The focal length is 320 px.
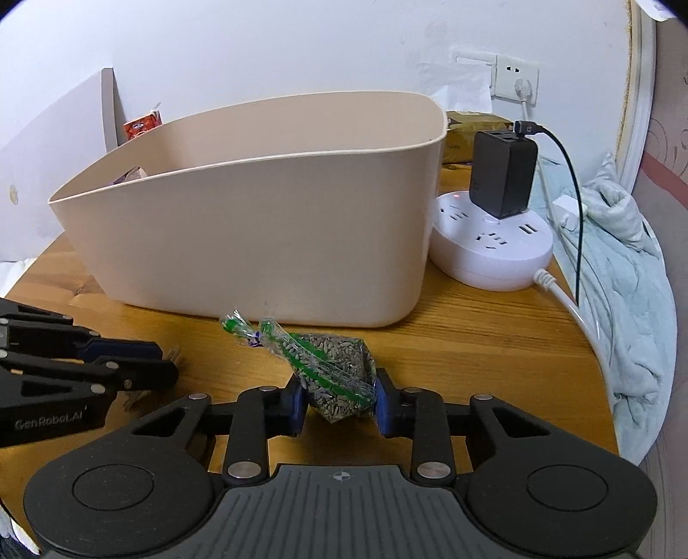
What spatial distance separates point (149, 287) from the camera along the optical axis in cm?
20.3

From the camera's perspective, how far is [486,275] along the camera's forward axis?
0.714ft

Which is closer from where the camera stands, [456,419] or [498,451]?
[498,451]

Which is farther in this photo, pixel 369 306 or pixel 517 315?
pixel 517 315

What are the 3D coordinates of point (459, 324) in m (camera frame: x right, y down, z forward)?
(0.079, 0.015, 0.206)

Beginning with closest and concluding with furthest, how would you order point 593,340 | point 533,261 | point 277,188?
point 277,188, point 593,340, point 533,261

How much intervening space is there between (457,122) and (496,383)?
1.197 ft

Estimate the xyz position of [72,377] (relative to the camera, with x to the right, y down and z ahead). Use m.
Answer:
(-0.122, 0.034, 0.103)

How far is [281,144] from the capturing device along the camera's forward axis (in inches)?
12.08

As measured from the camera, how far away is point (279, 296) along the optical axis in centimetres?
18.3

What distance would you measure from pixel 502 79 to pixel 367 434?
0.632 metres

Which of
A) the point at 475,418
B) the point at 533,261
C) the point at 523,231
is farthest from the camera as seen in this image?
the point at 523,231

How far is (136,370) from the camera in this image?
14.7 cm

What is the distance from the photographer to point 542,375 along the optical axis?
0.560ft

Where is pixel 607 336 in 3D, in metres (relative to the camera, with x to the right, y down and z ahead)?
(0.337, 0.043, 0.305)

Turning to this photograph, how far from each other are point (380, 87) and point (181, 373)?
1.935 ft

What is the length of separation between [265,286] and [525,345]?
169mm

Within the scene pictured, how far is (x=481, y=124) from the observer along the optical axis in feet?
1.235

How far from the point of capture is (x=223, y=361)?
0.652 feet

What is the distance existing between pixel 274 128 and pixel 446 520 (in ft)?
1.134

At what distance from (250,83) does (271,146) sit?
38.9cm

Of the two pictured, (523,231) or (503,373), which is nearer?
(503,373)

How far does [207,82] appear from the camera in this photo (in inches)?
21.20
